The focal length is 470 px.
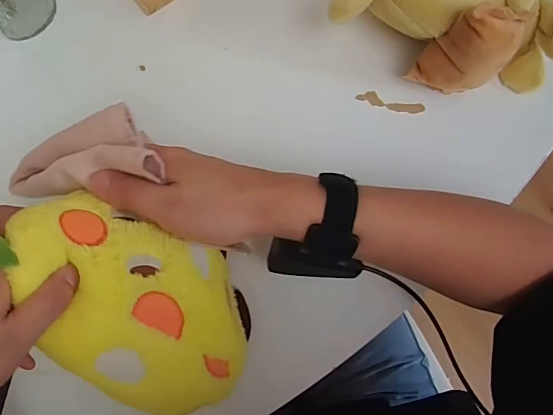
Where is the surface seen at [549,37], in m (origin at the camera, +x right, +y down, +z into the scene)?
(0.285, -0.149, 0.383)

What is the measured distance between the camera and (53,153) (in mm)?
295

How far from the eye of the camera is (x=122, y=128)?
0.29 metres

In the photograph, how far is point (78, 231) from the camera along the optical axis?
0.840ft

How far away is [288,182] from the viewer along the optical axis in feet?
0.99

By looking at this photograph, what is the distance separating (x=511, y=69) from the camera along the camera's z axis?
1.398ft

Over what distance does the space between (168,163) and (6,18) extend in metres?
0.28

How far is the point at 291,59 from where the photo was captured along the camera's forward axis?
0.43 m

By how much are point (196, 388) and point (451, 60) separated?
1.046ft

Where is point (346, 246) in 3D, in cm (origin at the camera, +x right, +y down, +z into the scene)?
(4.7, 2.6, 30.4)

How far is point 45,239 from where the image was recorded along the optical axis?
0.787ft

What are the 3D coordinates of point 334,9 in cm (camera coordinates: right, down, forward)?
(5.5, -15.9, 35.8)

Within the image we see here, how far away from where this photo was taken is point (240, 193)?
290 mm

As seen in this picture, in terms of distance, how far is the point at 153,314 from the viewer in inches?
10.41
